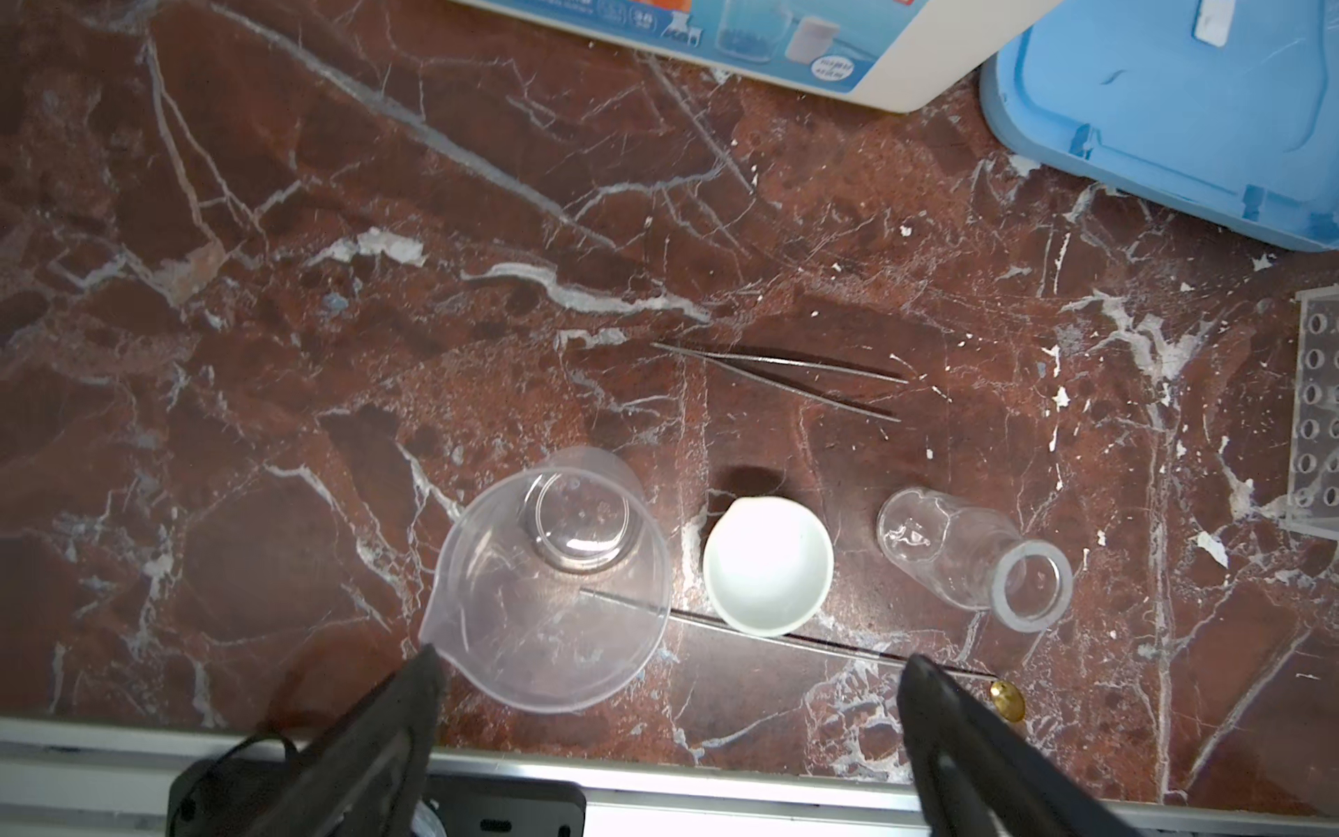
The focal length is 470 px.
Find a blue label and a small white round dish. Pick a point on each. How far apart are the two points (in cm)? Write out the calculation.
Blue label: at (820, 42), depth ≈ 19.7 cm
Small white round dish: at (769, 545), depth ≈ 24.2 cm
Gap across the image ≈ 20.9 cm
Depth gap = 24.2 − 19.7 = 4.5 cm
Straight-line distance = √(gap across the image² + depth gap²) = √(20.9² + 4.5²) = 21.4 cm
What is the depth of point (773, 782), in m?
0.264
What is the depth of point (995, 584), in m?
0.186
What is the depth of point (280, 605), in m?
0.236
